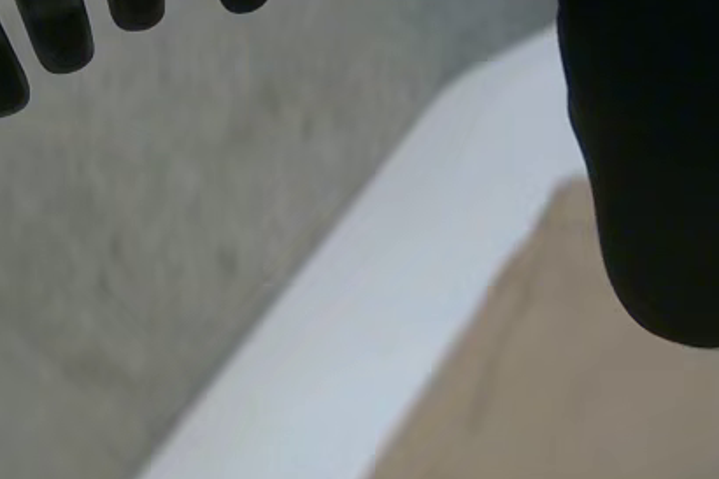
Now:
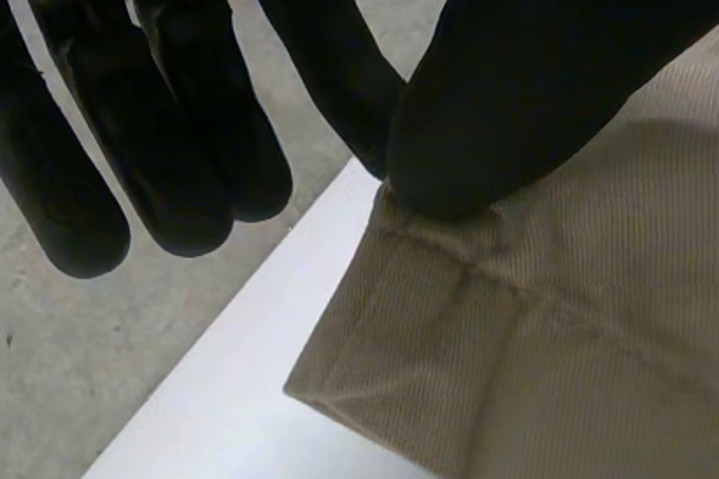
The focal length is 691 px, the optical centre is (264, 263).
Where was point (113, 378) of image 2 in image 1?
out of view
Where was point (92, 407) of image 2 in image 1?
out of view
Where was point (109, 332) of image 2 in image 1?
out of view
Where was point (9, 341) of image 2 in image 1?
out of view
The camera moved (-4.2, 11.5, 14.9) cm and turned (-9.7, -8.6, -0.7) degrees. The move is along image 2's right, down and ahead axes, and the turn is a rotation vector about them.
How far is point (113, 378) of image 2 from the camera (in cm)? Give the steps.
Match in image 1: out of view, so can't triangulate
Estimated depth ≈ 48.6 cm
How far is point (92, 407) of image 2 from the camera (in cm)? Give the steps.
Match in image 1: out of view, so can't triangulate
Estimated depth ≈ 48.0 cm
